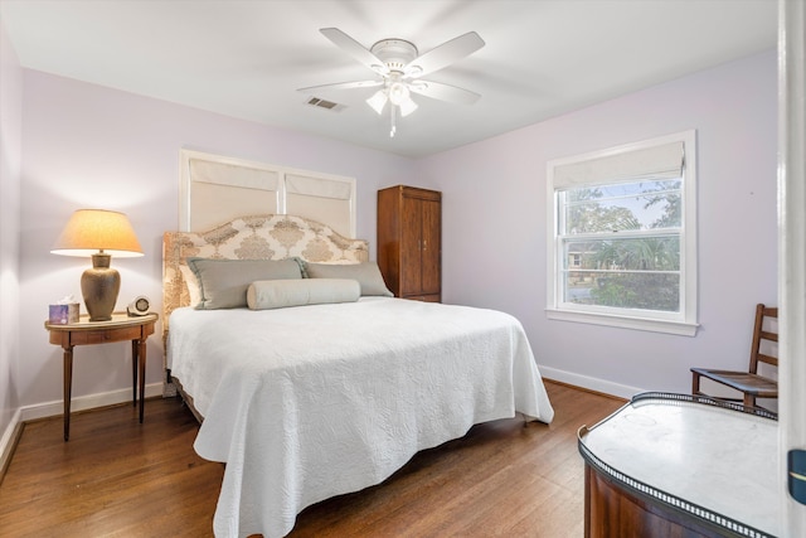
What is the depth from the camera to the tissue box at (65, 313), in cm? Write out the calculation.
Opposite edges: (48, 315), (79, 313)
Physical size parallel to the image plane: about 20.2 cm
Size in the image = sqrt((79 - 48)^2 + (315 - 313)^2) = 31 px
Focal length: about 380 px
Depth = focal length * physical size / size in the image = 380 * 20.2 / 31 = 247.6 cm
